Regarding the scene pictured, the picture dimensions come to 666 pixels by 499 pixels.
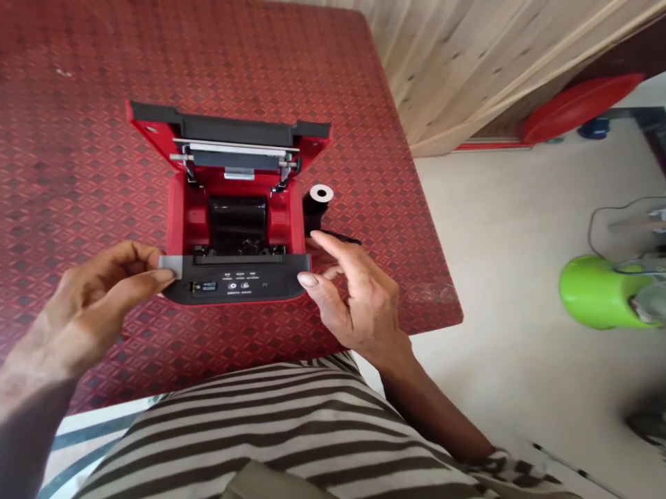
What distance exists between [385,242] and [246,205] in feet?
0.718

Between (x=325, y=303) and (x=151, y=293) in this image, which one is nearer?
(x=151, y=293)

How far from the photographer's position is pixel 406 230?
0.373 meters

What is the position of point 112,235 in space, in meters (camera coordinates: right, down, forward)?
(-0.250, -0.022, 0.207)

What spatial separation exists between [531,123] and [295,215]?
2.049 metres

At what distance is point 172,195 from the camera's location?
0.544ft

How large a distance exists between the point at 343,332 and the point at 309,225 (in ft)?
0.556

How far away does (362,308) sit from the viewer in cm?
18.5

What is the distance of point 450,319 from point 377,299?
0.829 ft

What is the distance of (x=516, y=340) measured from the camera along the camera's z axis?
1.685 meters

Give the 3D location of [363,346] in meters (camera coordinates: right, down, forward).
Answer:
(0.024, 0.109, 0.202)

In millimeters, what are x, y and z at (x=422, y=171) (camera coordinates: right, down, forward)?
(491, -588, 1404)

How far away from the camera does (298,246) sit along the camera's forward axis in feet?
0.677

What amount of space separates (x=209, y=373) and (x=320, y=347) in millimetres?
137

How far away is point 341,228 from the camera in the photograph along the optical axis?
1.078 feet

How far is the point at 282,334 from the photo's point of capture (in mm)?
273

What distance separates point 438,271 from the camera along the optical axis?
385 millimetres

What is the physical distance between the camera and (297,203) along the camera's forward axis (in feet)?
0.696

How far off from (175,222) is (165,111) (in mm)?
100

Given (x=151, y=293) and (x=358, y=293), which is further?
(x=358, y=293)
